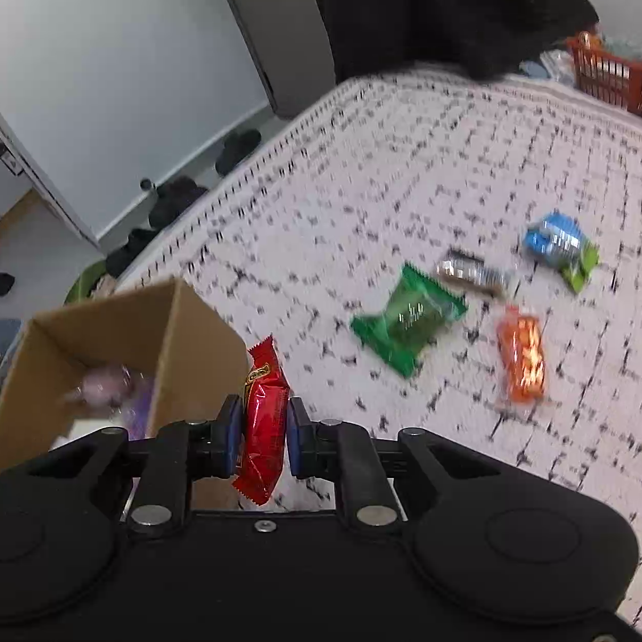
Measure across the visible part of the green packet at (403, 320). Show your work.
Real size ≈ 6.0 cm
Endpoints: (376, 353), (437, 282)
Size in the image = √((437 - 376)² + (353 - 282)²) = 94 px
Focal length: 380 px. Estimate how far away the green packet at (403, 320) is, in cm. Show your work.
Depth = focal length · real size / size in the image = 380 · 6.0 / 94 = 24.3 cm
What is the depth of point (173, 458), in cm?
7.5
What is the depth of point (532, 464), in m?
0.16
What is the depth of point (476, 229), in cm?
26.6
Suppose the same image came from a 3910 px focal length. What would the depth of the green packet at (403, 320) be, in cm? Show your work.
Depth = focal length · real size / size in the image = 3910 · 6.0 / 94 = 249.6 cm
